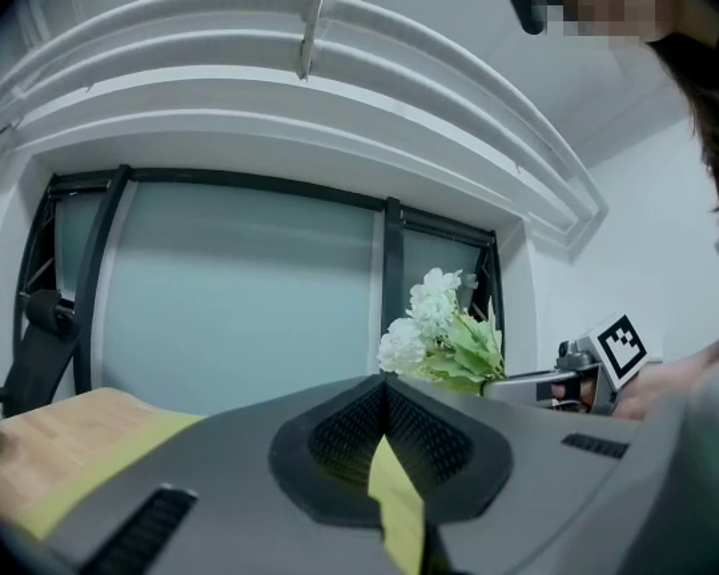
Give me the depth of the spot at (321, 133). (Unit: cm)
76.8 centimetres.
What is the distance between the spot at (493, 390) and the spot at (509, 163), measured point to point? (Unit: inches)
58.9 inches.
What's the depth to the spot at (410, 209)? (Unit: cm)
116.2 centimetres.
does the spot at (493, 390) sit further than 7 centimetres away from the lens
Yep.
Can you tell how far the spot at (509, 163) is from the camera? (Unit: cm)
97.8 centimetres.
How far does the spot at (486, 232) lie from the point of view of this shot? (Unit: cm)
134.0 centimetres.
